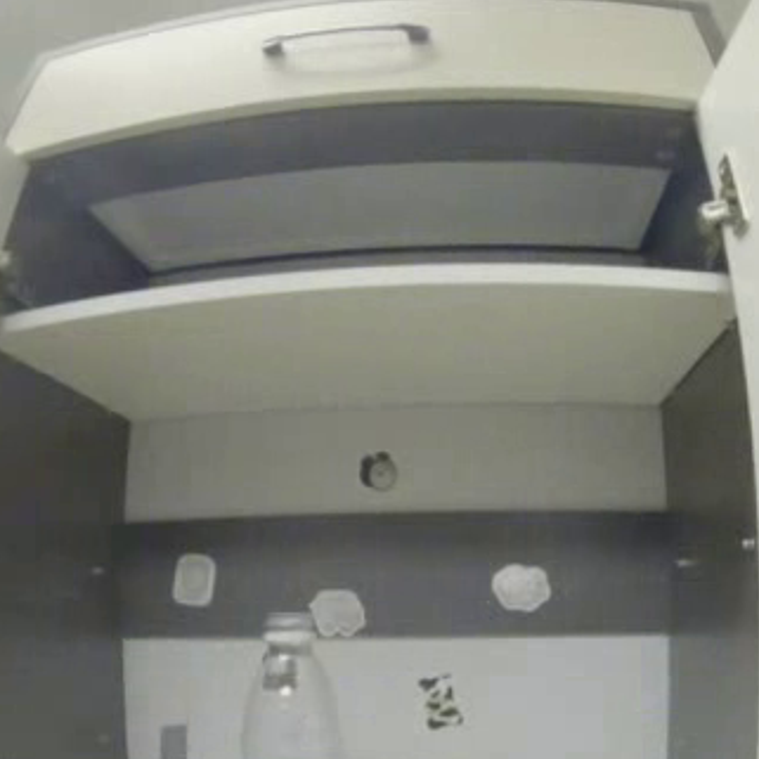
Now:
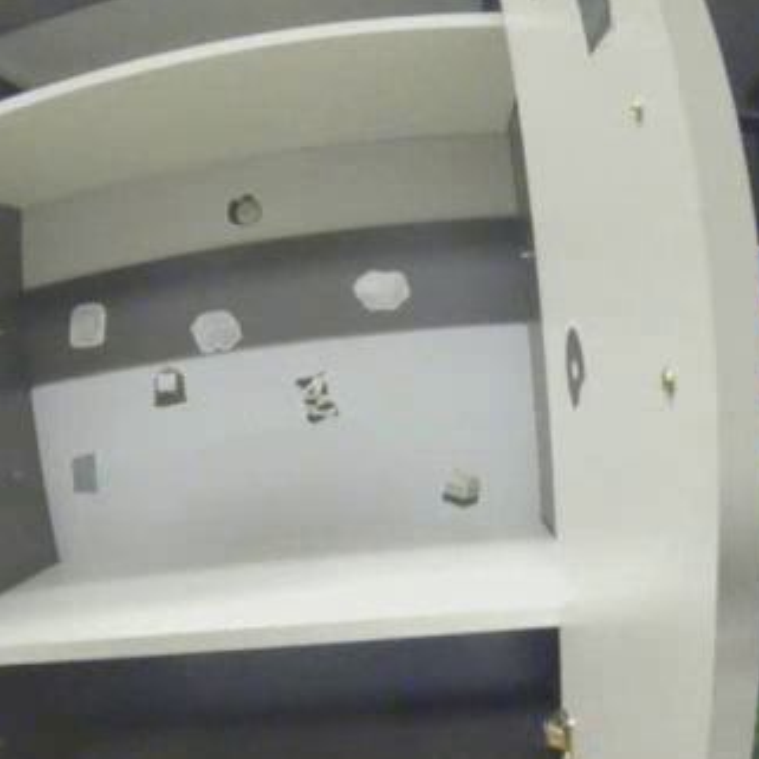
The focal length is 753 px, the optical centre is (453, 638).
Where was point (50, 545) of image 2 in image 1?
out of view
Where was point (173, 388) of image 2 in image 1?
[284, 671]
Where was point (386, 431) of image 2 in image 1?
[509, 747]
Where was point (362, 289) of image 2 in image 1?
[501, 585]
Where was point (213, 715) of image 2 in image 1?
out of view
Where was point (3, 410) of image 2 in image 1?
[90, 658]
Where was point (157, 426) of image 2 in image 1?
[260, 708]
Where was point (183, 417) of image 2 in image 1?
[290, 703]
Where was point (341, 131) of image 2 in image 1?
[497, 395]
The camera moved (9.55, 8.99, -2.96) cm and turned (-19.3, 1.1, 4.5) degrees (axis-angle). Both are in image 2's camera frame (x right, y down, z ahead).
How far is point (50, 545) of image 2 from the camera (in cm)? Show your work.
Same point in image 1: out of view, so can't triangulate
Estimated depth ≈ 65.2 cm
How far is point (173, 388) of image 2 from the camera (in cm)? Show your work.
Same point in image 1: (284, 671)
Lens distortion: too large to triangulate
Estimated depth ≈ 61.3 cm
